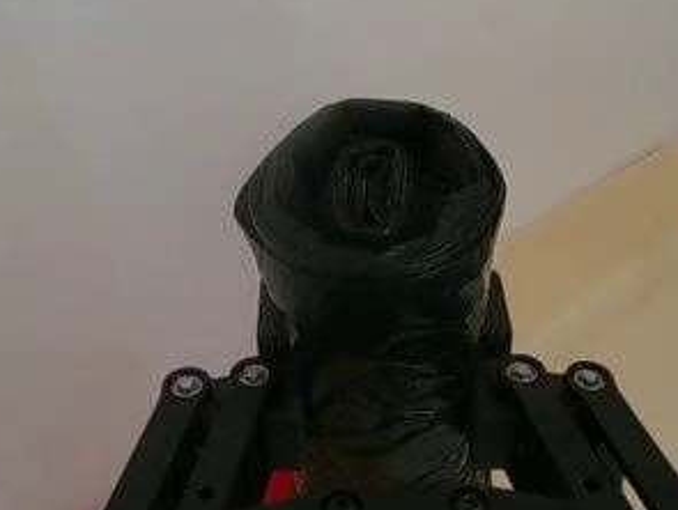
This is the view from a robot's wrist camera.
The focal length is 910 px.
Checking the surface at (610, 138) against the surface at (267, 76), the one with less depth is the surface at (267, 76).
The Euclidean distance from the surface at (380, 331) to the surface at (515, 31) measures 380 millimetres.
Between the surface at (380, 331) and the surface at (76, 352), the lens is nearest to the surface at (380, 331).
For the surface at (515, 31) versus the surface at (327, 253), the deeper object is the surface at (515, 31).
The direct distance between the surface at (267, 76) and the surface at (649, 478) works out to 291 millimetres.
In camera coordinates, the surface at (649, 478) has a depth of 138 millimetres.
